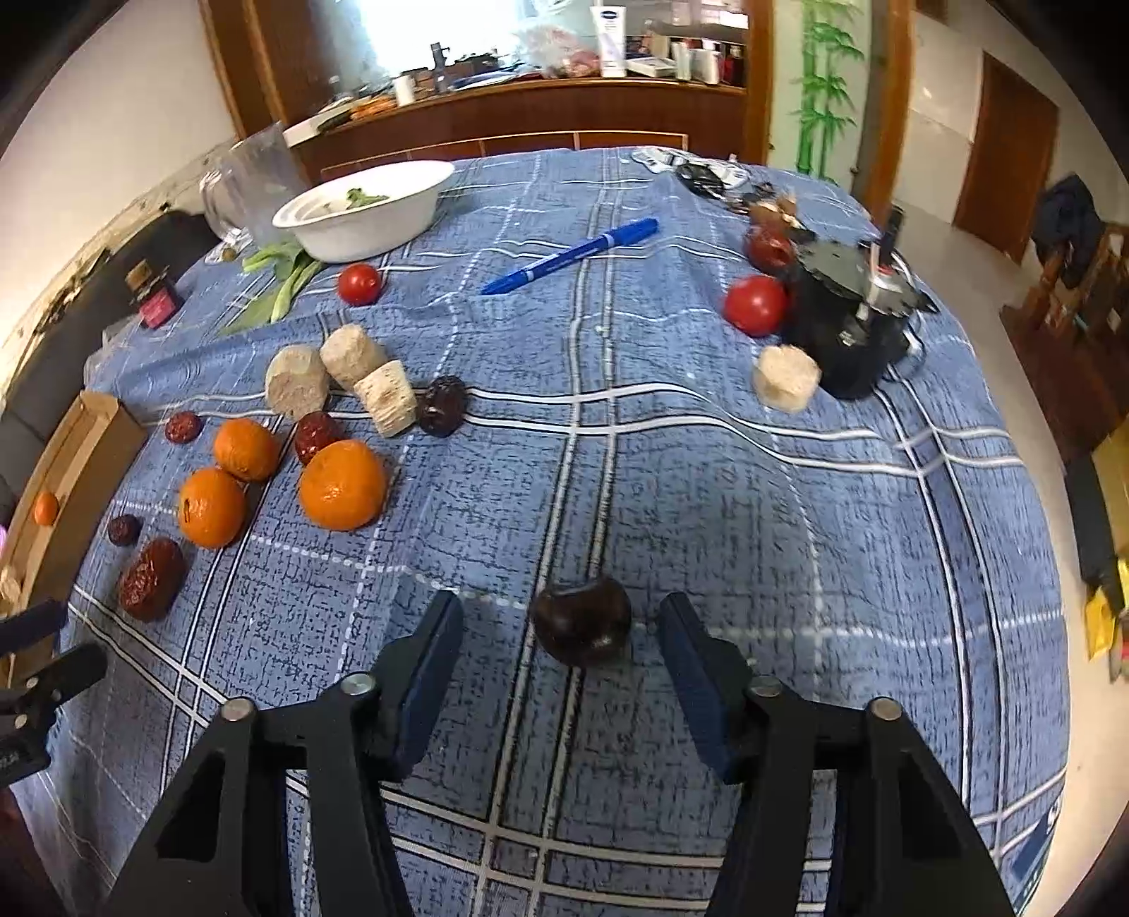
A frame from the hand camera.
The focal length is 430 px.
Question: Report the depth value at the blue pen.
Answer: 9.4in.

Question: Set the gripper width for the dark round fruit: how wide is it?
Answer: 1.1in.

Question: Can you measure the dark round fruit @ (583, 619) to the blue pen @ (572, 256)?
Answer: 8.6in.

